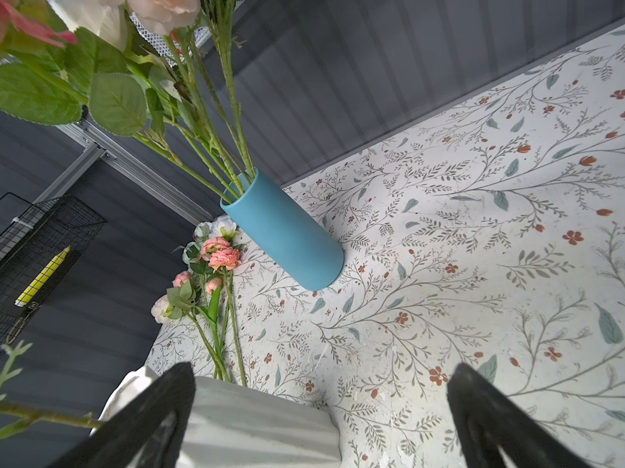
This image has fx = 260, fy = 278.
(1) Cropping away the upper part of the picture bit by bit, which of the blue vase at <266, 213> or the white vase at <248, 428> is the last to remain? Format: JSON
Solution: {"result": "the white vase"}
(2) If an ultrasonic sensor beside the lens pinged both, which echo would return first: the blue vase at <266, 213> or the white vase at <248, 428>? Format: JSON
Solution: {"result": "the white vase"}
